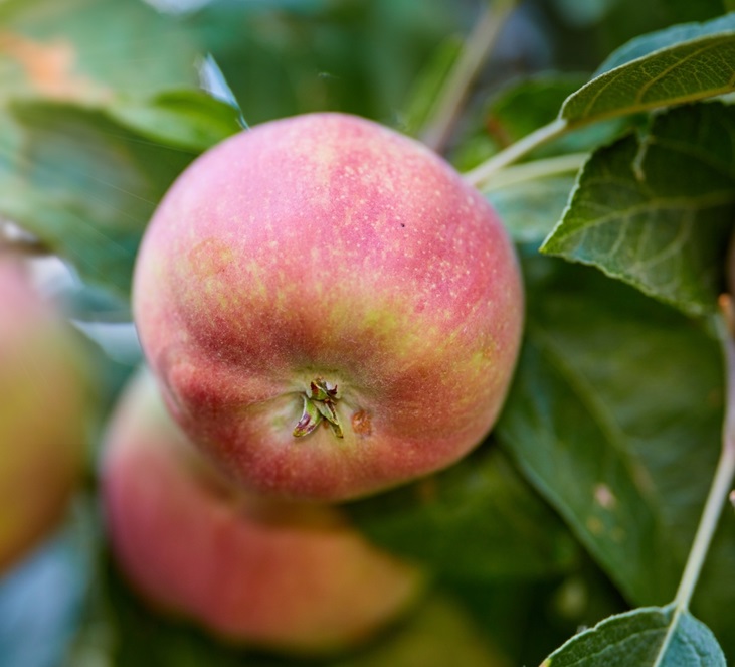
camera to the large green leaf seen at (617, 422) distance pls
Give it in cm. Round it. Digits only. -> 32
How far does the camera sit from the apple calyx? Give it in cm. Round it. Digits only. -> 25
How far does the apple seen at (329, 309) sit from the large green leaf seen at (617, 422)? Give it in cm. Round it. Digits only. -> 11
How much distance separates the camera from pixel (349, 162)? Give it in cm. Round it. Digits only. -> 25
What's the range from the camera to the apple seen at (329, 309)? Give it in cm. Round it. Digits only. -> 24
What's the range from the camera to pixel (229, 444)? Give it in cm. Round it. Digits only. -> 26
